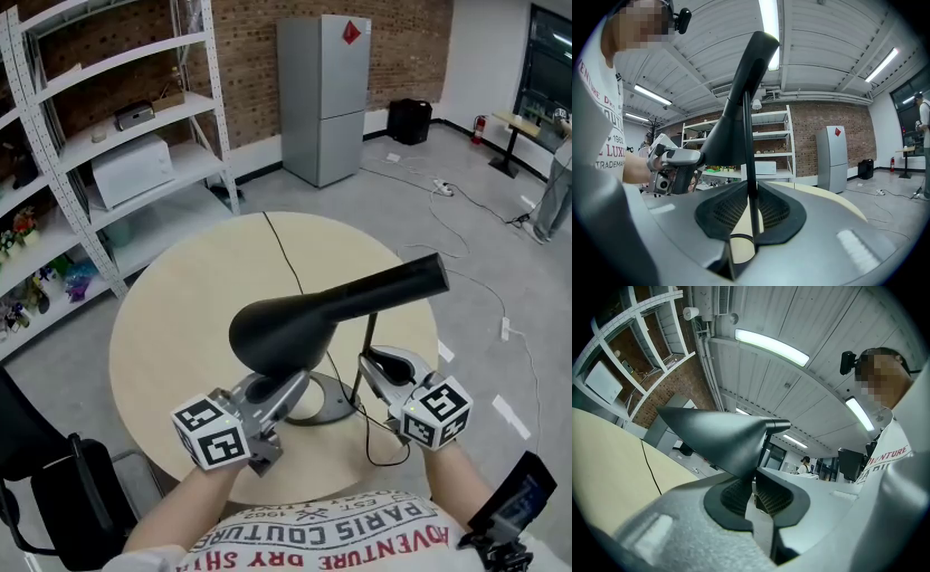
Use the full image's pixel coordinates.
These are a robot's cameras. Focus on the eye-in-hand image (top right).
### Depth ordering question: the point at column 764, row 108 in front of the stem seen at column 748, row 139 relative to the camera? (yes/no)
no

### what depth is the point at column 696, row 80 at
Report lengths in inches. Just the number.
57.6

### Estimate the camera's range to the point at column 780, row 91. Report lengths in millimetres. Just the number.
1920

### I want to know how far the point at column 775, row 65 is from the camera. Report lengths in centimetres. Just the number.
111.3

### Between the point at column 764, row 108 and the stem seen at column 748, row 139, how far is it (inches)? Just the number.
99.9

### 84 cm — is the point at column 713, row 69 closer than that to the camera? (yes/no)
no

